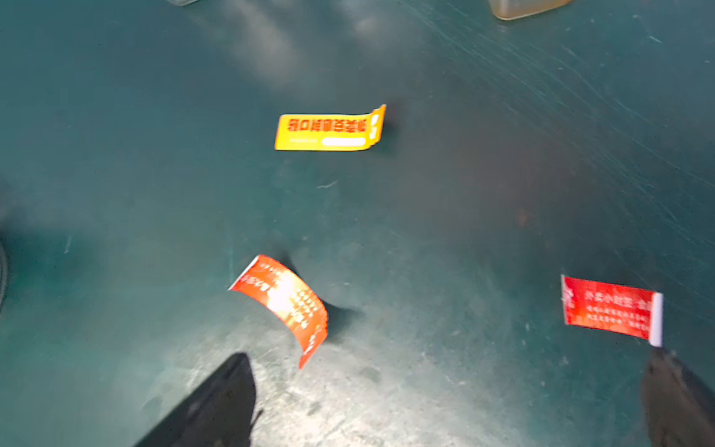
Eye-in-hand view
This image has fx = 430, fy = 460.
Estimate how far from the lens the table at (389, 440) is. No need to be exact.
roughly 237 mm
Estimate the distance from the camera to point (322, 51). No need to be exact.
roughly 271 mm
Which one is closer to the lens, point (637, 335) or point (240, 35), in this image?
point (637, 335)
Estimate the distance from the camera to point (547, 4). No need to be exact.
roughly 221 mm
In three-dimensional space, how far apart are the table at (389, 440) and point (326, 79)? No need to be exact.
roughly 192 mm
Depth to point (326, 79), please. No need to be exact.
roughly 268 mm
